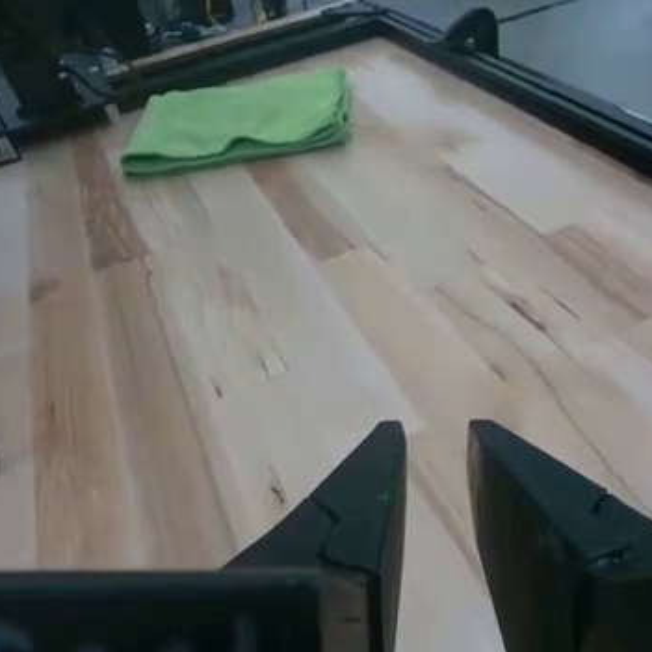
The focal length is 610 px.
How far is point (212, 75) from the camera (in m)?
0.65
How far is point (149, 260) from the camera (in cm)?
41.2
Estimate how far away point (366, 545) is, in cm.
6.3
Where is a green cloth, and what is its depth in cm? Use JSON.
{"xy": [273, 117], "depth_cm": 52.9}
